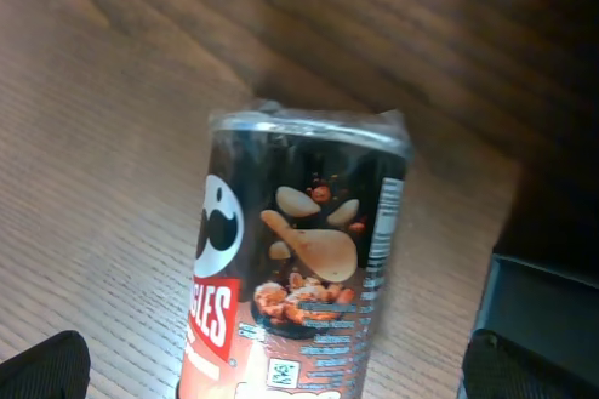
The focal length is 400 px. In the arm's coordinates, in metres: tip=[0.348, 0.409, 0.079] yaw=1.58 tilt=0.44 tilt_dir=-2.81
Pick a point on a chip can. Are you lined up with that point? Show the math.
Chip can: at (292, 279)
Spot straight below the gripper: (279, 337)
Offset right in the image ≈ 0.004 m
Offset up in the image ≈ 0.017 m
Image right, in the arm's axes = (cos(yaw), sin(yaw)) = (cos(1.58), sin(1.58)) = (-0.009, 1.000)
Image up, in the arm's axes = (-sin(yaw), cos(yaw)) = (-1.000, -0.009)
Move = offset right · image right + offset up · image up = 0.004 · (-0.009, 1.000) + 0.017 · (-1.000, -0.009) = (-0.017, 0.004) m
Goal = tip + move = (0.348, 0.409) + (-0.017, 0.004) = (0.331, 0.413) m
Length of the move = √((-0.017)² + 0.004²) = 0.017 m
Lined up (within 0.02 m)? 0.017 < 0.02, so yes
